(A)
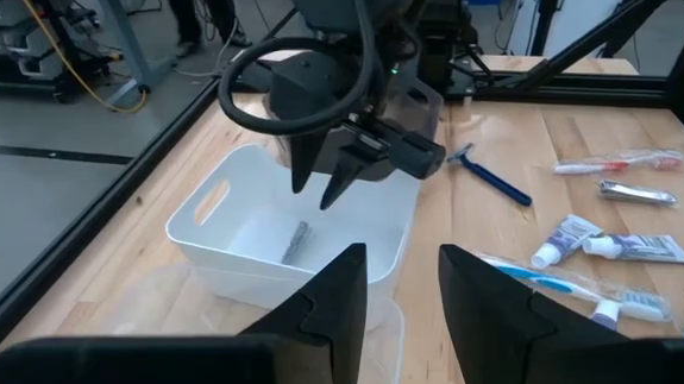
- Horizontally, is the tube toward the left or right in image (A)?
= right
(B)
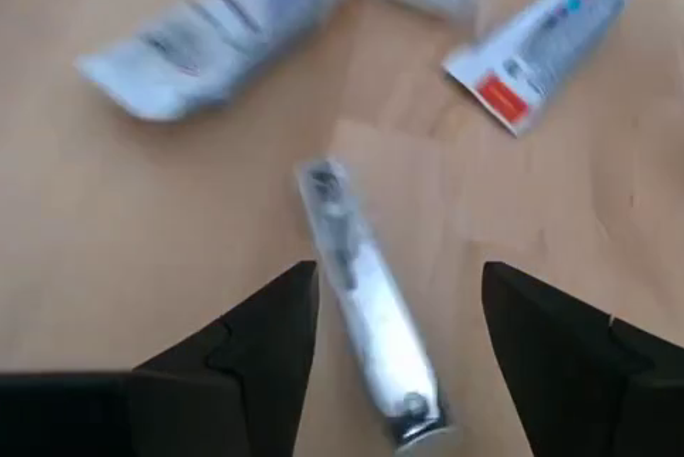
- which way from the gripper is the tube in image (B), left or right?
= left
